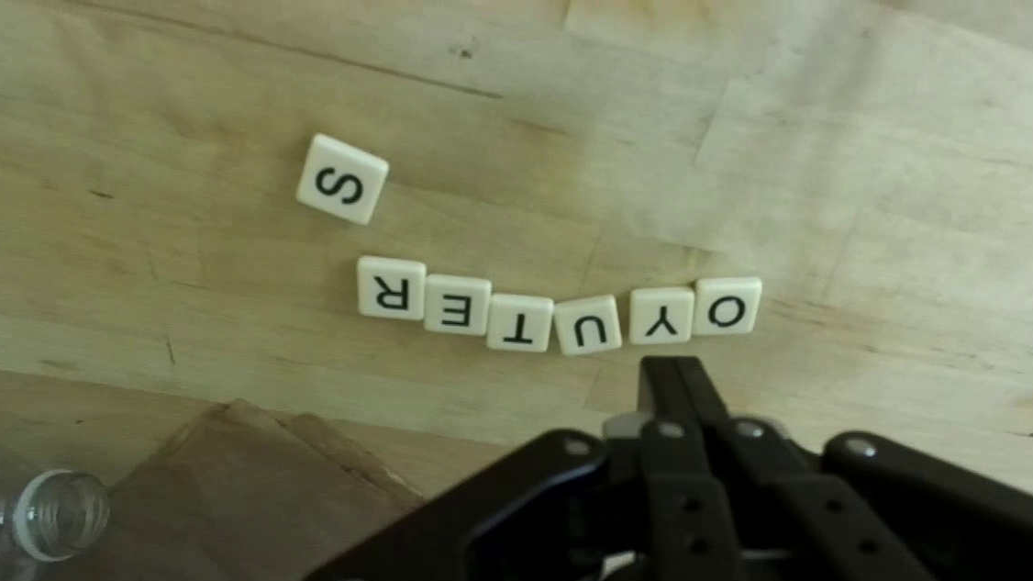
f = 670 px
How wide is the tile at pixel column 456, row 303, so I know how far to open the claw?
17 mm
